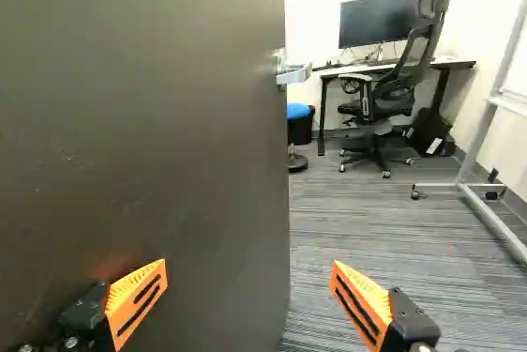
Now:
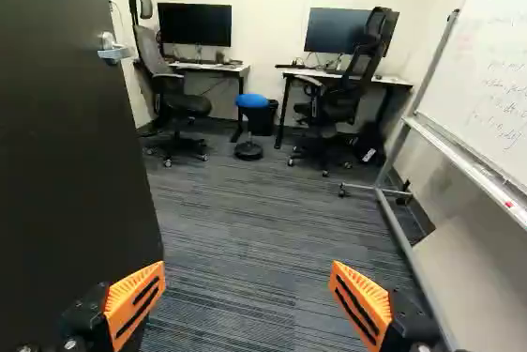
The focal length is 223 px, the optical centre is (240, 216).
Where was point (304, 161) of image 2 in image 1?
[357, 165]
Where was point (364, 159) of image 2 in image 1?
[428, 151]
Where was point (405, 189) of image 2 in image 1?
[493, 179]
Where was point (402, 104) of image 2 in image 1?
[464, 83]
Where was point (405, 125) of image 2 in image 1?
[491, 106]
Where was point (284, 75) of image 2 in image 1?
[321, 78]
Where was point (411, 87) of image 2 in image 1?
[474, 63]
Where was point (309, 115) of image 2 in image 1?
[360, 114]
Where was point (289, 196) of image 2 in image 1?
[352, 207]
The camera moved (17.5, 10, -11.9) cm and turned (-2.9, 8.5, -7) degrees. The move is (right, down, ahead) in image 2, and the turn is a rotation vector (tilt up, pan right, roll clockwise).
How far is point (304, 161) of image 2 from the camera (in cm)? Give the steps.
Same point in image 1: (357, 165)
Lens distortion: small
With the camera's turn undone = (357, 165) rotated by (2.9, -8.5, 7) degrees = (324, 169)
Shift in x = 324 − 304 = 20 px
Pixels from centre = 324 − 240 = 84 px
Depth = (focal length × move right − pixels from centre × move ahead) ÷ shift = (223 × 17.5 − 84 × (-11.9)) ÷ 20 = (3902.5 − (-999.6)) ÷ 20 = 4902.1 ÷ 20 = 245.1 cm
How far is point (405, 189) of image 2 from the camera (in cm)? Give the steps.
Same point in image 1: (493, 179)
Lens distortion: too large to triangulate
Depth ≈ 191.5 cm
